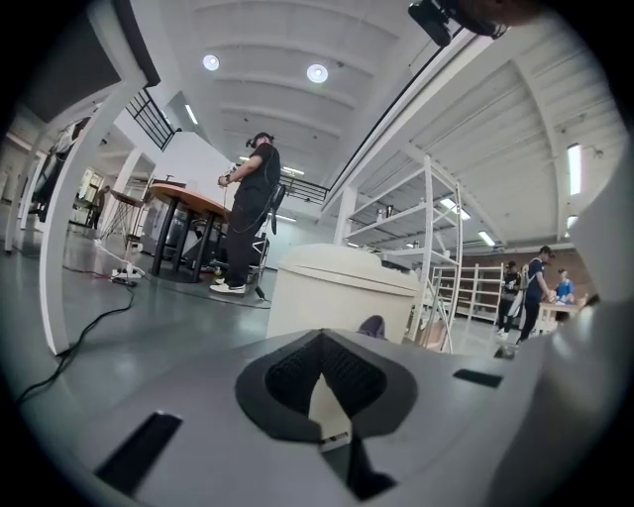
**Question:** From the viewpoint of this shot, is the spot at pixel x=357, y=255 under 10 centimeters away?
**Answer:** no

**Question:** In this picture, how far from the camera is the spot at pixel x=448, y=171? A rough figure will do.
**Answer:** 206 centimeters

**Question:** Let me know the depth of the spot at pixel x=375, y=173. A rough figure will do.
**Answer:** 282 centimeters

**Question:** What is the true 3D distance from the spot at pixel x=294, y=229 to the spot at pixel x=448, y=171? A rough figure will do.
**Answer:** 534 centimeters

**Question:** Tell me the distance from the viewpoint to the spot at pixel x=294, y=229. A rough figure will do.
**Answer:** 613 centimeters

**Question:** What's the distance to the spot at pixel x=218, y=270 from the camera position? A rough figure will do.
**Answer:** 183 centimeters

